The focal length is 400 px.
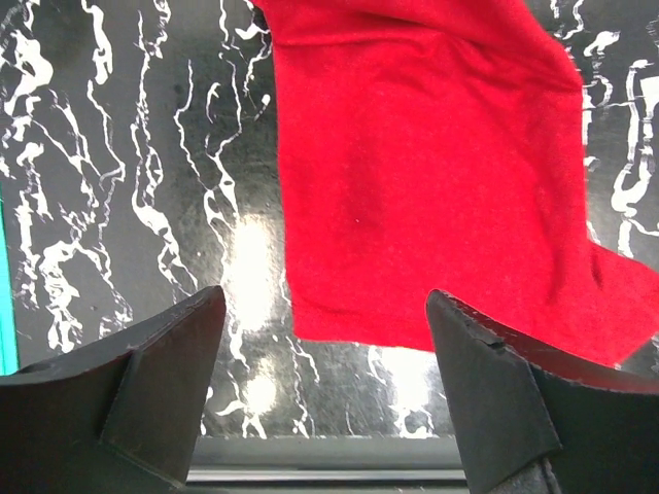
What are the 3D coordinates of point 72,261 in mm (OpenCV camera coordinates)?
(-199, 9, 306)

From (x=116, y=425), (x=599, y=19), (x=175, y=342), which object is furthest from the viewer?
(x=599, y=19)

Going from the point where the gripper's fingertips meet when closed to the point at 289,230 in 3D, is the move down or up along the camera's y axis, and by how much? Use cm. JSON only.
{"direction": "up", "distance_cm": 3.4}

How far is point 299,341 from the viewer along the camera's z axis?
1.003ft

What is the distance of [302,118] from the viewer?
0.284 meters

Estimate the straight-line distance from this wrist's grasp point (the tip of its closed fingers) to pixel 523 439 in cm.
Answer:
8.3

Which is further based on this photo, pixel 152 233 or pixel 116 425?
pixel 152 233

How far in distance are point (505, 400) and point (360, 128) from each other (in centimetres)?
22.9

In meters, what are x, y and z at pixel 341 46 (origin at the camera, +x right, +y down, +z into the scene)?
(0.007, -0.141, 0.276)

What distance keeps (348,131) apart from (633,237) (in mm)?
219

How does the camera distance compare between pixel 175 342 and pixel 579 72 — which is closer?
pixel 175 342

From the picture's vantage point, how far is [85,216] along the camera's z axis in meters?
0.302

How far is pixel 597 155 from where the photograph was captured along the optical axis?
0.922 feet

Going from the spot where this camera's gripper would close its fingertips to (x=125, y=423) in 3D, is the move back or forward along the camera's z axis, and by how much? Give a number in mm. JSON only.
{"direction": "back", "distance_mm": 70}

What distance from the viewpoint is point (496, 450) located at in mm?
91

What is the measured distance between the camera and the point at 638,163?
0.280m

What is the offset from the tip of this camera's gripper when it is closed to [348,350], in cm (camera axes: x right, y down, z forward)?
(1.5, 5.6, 15.6)

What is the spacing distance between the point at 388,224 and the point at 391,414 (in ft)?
0.481

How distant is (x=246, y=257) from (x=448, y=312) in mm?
198

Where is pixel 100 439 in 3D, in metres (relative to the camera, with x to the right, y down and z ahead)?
(-0.041, 0.034, 0.071)

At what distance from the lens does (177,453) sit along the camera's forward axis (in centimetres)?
10.7

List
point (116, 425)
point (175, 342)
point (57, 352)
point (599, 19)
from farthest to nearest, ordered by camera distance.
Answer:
point (57, 352) > point (599, 19) > point (175, 342) > point (116, 425)

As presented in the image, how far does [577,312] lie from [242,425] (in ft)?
0.862

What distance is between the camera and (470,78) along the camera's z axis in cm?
27.1

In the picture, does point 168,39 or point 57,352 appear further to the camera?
point 57,352

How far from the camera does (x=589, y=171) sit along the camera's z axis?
0.282 metres

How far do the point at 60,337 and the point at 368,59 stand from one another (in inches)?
12.39
